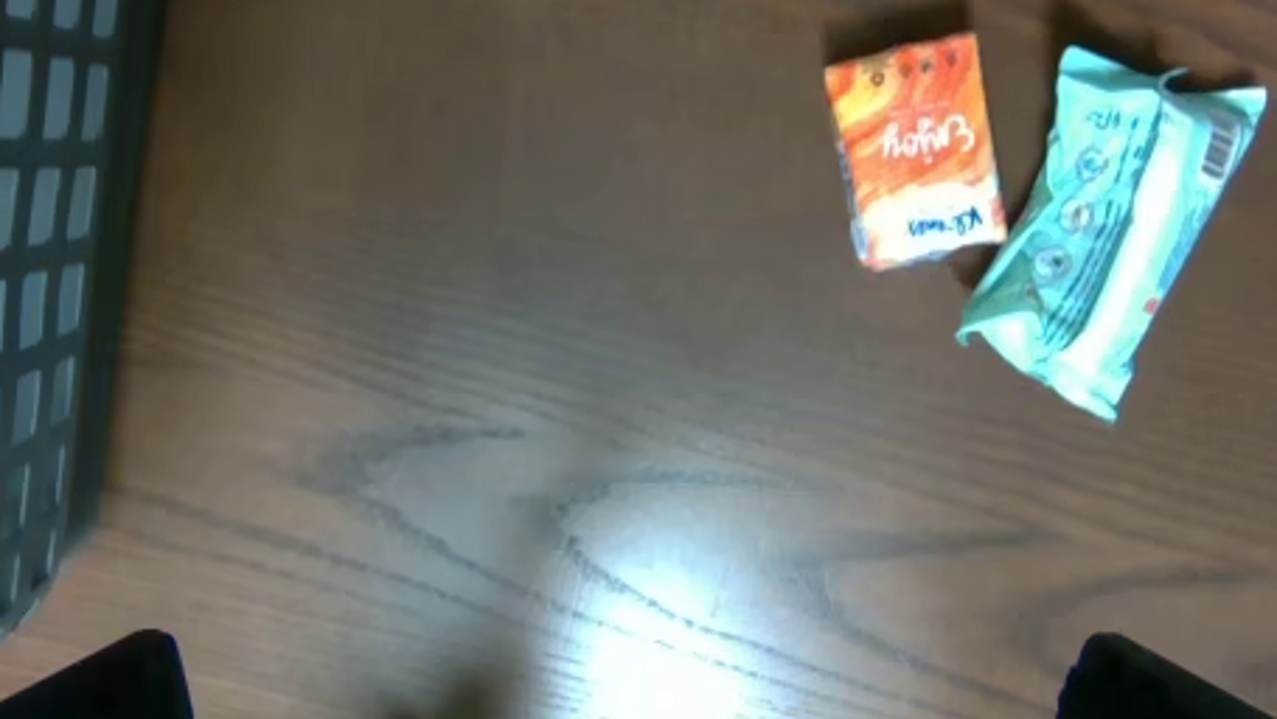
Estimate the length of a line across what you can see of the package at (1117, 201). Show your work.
Actual span ≈ 11.6 cm
Opposite edges: (1047, 383), (1166, 77)
Apparent span = sqrt((1166 - 1047)^2 + (383 - 77)^2) = 328 px
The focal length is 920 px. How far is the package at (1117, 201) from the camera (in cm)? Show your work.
Depth = focal length * actual span / apparent span = 920 * 11.6 / 328 = 32.5 cm
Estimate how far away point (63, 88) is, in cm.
30.2
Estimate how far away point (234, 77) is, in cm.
36.7
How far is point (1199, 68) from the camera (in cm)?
33.5
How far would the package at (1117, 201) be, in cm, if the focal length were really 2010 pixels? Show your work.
Depth = focal length * actual span / apparent span = 2010 * 11.6 / 328 = 71.1 cm
